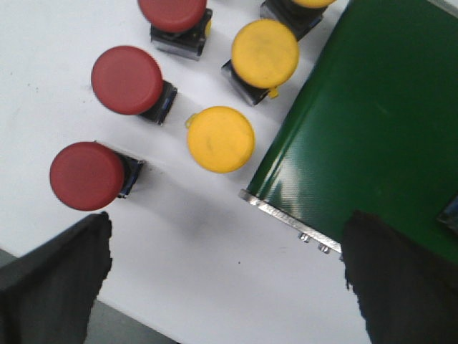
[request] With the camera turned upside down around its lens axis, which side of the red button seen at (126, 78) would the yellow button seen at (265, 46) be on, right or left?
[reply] left
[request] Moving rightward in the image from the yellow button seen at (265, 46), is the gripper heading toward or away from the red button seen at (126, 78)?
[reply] away from
